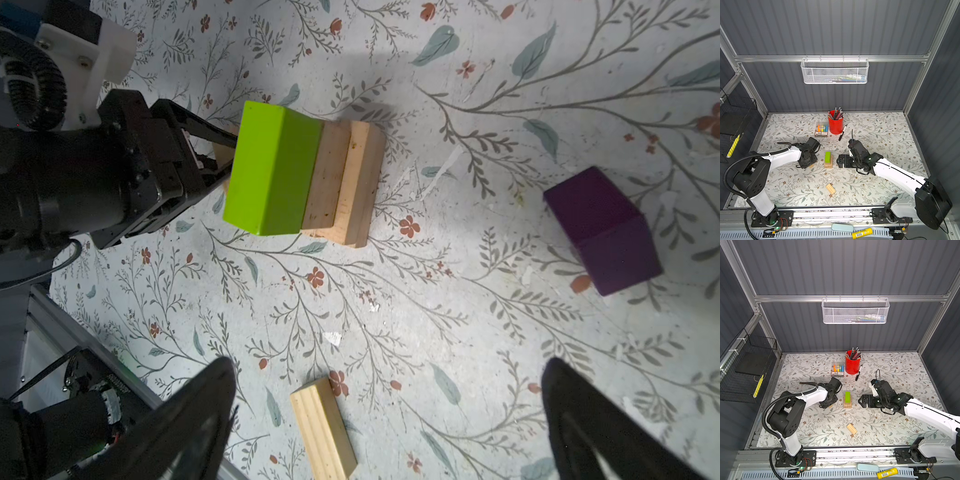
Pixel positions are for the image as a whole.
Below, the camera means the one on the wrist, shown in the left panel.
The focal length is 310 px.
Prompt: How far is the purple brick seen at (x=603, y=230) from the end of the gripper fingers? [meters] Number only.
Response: 0.111

